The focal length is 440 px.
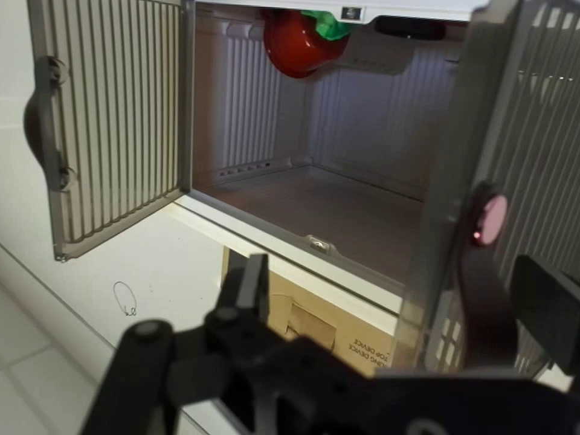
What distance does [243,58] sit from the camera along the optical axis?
562mm

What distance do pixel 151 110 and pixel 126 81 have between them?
43 mm

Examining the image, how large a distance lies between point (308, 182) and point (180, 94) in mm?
242

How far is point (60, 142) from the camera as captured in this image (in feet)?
1.066

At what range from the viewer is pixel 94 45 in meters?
0.346

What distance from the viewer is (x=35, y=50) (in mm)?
299

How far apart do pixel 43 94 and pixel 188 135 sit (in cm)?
19.7

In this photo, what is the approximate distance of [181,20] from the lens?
17.76 inches

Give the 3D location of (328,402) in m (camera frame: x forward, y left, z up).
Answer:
(0.081, -0.007, -0.034)

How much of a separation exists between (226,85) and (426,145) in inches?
10.95

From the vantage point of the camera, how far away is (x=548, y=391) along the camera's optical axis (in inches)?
3.52

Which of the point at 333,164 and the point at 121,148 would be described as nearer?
the point at 121,148

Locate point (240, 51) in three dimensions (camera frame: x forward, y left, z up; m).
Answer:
(0.555, 0.061, 0.207)

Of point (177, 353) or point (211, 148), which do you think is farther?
point (211, 148)

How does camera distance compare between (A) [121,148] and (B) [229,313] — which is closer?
(B) [229,313]

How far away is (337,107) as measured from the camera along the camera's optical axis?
2.230 feet

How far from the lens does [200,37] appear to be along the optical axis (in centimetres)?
49.7
